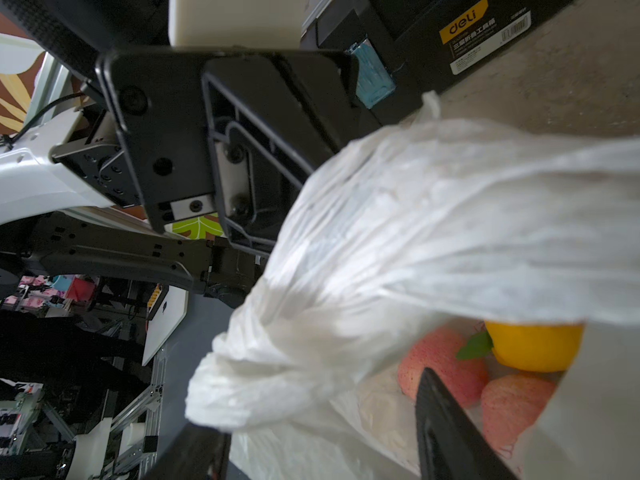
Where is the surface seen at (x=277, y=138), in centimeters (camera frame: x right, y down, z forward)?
(-1.2, -2.5, 7.1)

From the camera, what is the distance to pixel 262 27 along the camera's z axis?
96 mm

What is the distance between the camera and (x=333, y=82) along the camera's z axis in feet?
0.30

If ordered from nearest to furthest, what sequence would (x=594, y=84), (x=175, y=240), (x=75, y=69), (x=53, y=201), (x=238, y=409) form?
(x=238, y=409) < (x=75, y=69) < (x=53, y=201) < (x=594, y=84) < (x=175, y=240)

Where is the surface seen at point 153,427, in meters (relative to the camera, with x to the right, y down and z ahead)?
(-0.406, 0.425, 0.634)

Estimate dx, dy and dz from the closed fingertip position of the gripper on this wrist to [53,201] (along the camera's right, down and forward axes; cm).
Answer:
(-20.9, -7.9, 10.9)

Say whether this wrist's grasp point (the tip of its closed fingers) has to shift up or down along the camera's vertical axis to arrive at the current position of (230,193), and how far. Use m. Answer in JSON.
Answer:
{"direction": "up", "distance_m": 0.067}

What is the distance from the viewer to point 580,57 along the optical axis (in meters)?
0.29

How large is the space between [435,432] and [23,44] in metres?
0.65

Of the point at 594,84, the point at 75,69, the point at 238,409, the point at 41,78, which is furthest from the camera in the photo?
the point at 41,78

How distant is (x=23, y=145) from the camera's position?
0.582ft

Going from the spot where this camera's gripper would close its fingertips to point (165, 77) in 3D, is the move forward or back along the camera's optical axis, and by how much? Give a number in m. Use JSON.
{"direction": "back", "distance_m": 0.018}

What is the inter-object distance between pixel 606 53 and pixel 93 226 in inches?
22.64

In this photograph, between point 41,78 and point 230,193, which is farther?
point 41,78

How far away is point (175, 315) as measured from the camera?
0.72m

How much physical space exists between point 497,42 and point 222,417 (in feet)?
1.48

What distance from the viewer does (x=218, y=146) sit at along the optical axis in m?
0.09

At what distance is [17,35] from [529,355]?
2.342ft

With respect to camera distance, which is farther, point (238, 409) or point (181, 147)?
point (181, 147)

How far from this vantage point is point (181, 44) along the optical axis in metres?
0.09

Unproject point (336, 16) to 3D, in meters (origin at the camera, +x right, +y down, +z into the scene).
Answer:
(0.018, -0.242, 0.313)

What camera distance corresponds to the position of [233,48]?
0.303ft

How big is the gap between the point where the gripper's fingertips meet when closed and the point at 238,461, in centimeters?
13.7

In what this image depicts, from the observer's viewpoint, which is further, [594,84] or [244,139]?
[594,84]

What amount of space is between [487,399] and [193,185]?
0.24 meters

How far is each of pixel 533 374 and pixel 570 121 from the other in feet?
0.76

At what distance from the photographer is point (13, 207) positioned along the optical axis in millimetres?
214
